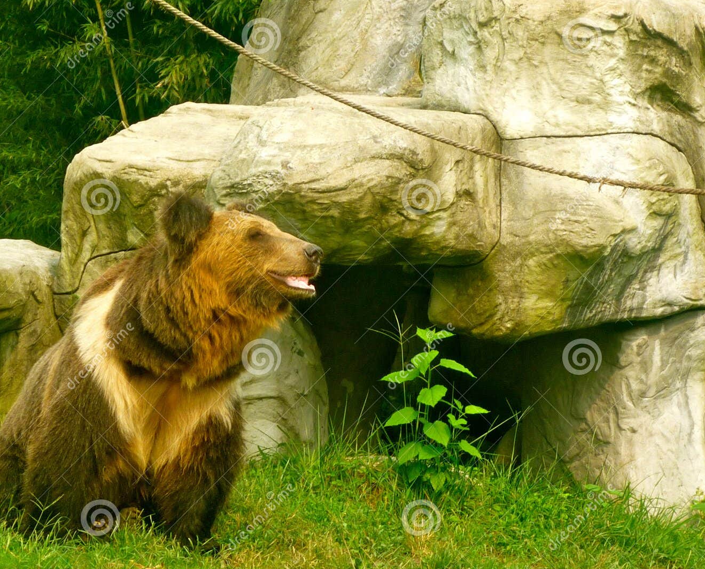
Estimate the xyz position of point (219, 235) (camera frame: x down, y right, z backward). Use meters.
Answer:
(-0.22, -0.58, -8.90)

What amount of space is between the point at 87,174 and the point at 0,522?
2.95 meters

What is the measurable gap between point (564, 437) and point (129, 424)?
417cm

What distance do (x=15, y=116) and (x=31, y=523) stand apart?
9.81 metres

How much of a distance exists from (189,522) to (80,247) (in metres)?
3.97

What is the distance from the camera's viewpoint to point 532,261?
1088 centimetres

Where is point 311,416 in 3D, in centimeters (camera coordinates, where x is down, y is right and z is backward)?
(81, -25, -1240)

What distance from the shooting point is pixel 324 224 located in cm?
1033

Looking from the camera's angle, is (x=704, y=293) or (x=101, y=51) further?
(x=101, y=51)

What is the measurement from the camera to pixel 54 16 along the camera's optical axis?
712 inches

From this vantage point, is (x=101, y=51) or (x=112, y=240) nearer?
(x=112, y=240)

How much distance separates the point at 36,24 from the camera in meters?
18.0

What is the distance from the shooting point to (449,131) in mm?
10685

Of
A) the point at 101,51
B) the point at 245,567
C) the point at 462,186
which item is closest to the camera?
the point at 245,567

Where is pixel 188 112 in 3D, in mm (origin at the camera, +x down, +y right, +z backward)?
(-1140, -1085, -13349)

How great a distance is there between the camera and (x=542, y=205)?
10.8 m

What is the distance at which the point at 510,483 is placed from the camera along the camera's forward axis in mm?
11236

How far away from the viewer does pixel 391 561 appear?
30.8 ft

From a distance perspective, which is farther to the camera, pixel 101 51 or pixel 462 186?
pixel 101 51

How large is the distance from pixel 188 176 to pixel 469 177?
1.73 metres

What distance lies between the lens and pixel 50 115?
18443 millimetres

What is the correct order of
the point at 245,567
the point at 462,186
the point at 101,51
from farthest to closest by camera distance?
the point at 101,51
the point at 462,186
the point at 245,567

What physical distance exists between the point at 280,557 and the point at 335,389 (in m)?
4.73
